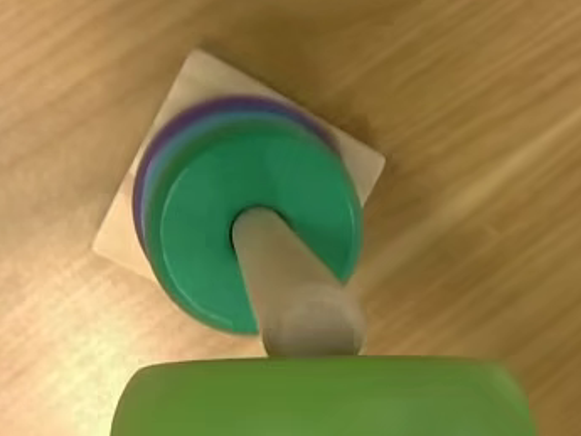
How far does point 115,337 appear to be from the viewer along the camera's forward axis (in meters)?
0.270

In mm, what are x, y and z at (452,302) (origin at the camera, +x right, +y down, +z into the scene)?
(72, 38, 289)

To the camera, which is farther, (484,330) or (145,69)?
(484,330)

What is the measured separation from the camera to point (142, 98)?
26.0 centimetres

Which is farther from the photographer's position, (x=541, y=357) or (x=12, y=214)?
(x=541, y=357)

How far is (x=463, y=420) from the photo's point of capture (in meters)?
0.076

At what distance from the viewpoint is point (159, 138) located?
0.215m

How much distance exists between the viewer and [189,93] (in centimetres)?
24.4

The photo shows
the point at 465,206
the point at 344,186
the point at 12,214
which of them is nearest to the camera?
the point at 344,186

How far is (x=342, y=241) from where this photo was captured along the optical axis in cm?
19.6

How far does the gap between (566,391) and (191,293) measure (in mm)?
206

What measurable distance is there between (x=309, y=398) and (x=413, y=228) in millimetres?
213

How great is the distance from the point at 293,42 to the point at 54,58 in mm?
90

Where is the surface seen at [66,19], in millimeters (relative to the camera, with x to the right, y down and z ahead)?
(-82, -73, 252)

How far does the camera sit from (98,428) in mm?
274

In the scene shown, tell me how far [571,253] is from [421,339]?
8.0 centimetres

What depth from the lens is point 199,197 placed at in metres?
0.188
